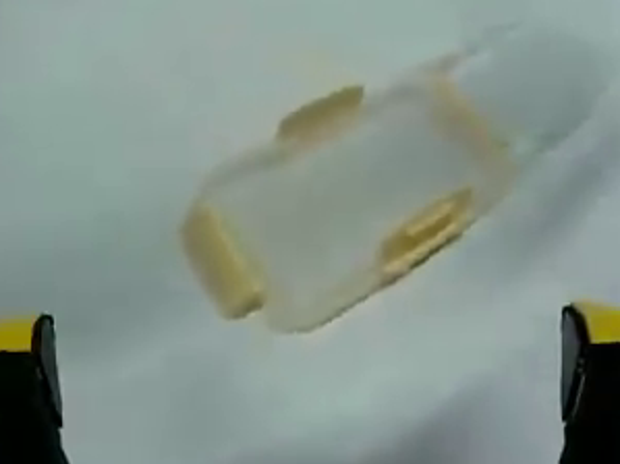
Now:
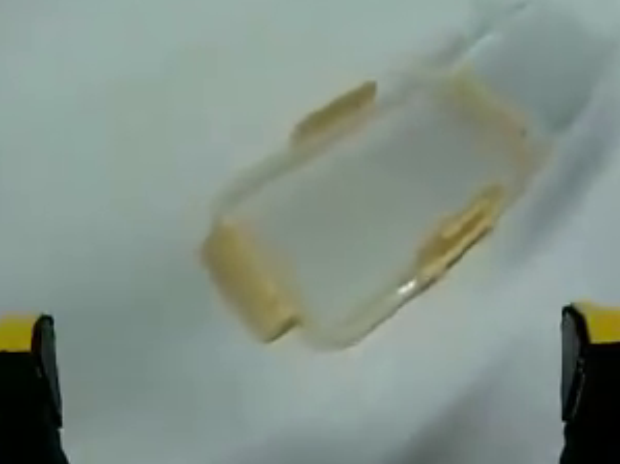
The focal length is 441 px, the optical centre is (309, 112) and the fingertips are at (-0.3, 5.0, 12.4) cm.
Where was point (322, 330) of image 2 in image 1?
[287, 314]
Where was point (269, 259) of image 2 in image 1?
[243, 243]
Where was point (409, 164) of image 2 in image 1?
[386, 167]
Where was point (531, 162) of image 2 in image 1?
[512, 173]
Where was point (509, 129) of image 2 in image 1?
[490, 141]
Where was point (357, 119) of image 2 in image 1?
[342, 121]
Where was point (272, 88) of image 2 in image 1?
[267, 85]
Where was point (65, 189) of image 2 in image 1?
[66, 166]
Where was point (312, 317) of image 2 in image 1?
[277, 301]
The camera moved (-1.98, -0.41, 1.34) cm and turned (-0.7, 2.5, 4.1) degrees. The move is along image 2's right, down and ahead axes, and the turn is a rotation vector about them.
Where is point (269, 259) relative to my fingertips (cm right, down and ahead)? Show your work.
In image 1: (243, 243)
Lens distortion: small
With the camera's turn undone = (243, 243) rotated by (0.7, -2.5, -4.1) degrees = (233, 243)
Parallax in x = 233 - 269 = -36 px
Pixels from centre = 233 - 309 = -76 px
Depth = (focal length * move right - pixels from centre * move ahead) / parallax = (441 * (-1.98) - (-76) * 1.34) / (-36) = (-873.18 - (-101.84)) / (-36) = -771.34 / (-36) = 21.4 cm
Right of the camera ≈ -2.0 cm
Down from the camera ≈ 7.5 cm
Offset = (right, down, depth) - fingertips = (-2.0, 7.5, 21.4) - (-0.3, 5.0, 12.4) = (-1.7, 2.5, 9.0) cm
Between the fingers? no
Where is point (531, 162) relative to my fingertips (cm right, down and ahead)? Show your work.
In image 1: (512, 173)
Lens distortion: too large to triangulate
Depth by eye ≈ 25.7 cm
Right of the camera ≈ 14.3 cm
Down from the camera ≈ 3.3 cm
Offset = (right, down, depth) - fingertips = (14.3, 3.3, 25.7) - (-0.3, 5.0, 12.4) = (14.6, -1.7, 13.3) cm
Between the fingers? no
